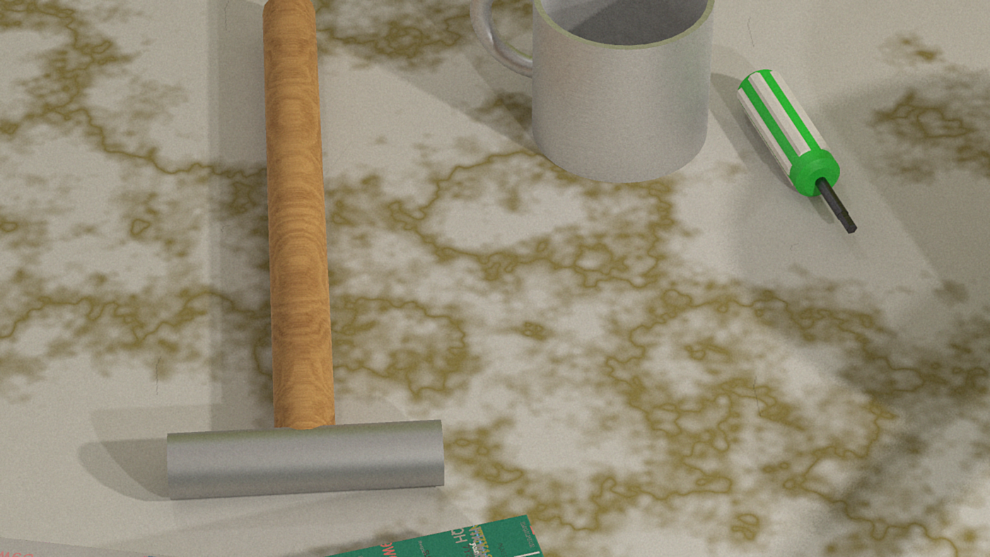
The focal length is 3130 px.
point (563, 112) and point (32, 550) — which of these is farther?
point (563, 112)

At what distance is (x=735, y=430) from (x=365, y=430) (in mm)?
155

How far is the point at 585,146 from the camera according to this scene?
1.400 metres

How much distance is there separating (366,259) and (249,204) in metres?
0.065

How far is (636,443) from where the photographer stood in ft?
4.215

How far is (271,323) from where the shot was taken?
4.330ft

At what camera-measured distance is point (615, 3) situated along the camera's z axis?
1.439 metres

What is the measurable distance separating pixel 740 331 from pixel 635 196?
0.098 meters

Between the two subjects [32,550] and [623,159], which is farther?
[623,159]

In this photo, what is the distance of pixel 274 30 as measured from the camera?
1455mm

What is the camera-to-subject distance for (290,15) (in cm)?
146.1

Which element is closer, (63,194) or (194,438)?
(194,438)

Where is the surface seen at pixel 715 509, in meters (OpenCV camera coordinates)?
(0.089, 0.093, 1.256)

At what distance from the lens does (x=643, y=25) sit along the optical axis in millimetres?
1445

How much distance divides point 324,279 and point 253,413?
7.1 centimetres

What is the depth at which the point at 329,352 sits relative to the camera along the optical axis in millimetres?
1301

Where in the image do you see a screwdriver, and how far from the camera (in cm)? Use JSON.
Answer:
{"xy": [793, 138], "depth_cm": 139.7}

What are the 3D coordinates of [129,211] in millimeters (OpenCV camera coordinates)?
(-163, -30, 1394)
